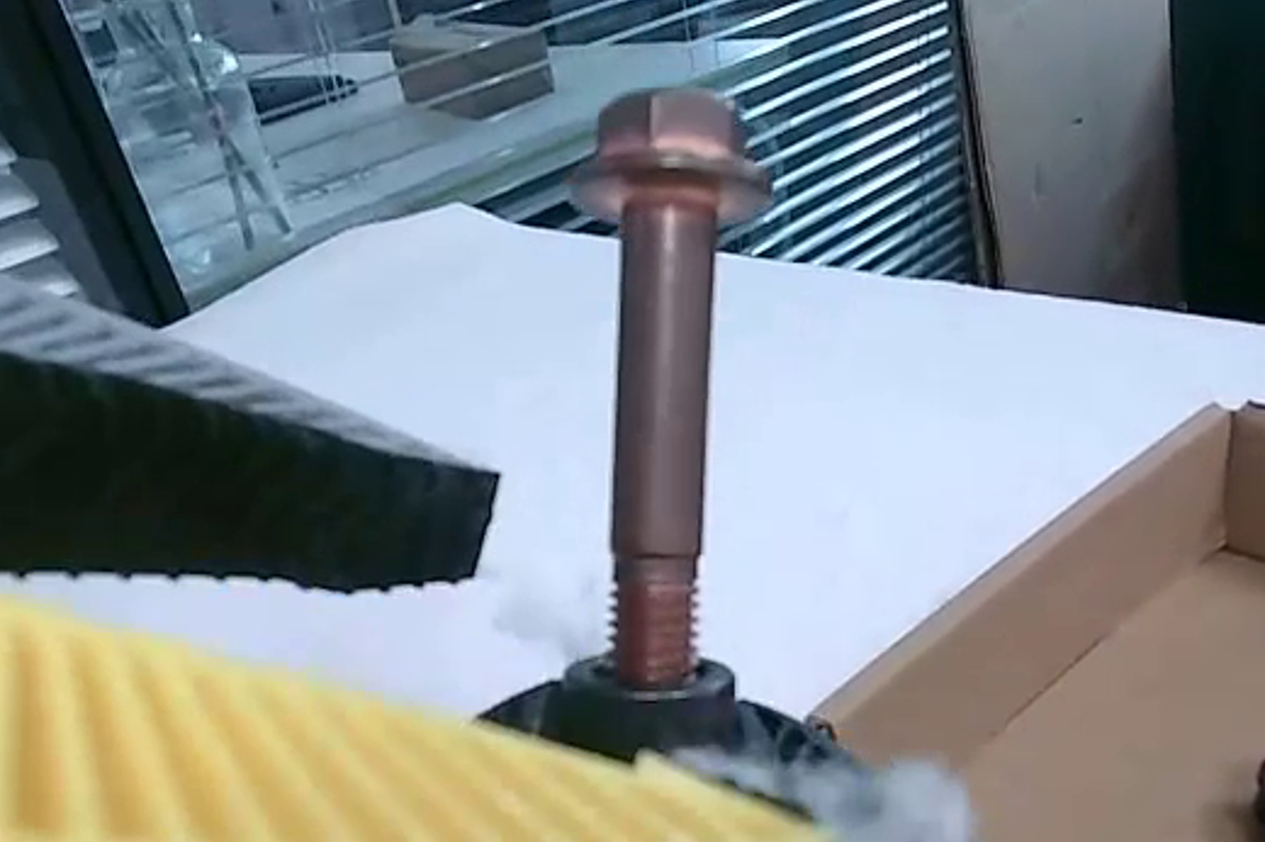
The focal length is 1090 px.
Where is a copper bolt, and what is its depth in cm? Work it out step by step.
Position in the image: (665, 215)
Endpoints: (671, 91), (671, 685)
Apparent size = 685 - 91 = 594 px
Physical size ≈ 6.2 cm
Distance from the camera = focal length · physical size / apparent size = 1090 · 6.2 / 594 = 11.4 cm
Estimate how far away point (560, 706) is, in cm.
11.9
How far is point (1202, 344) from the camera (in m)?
0.429
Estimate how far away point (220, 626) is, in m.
0.355
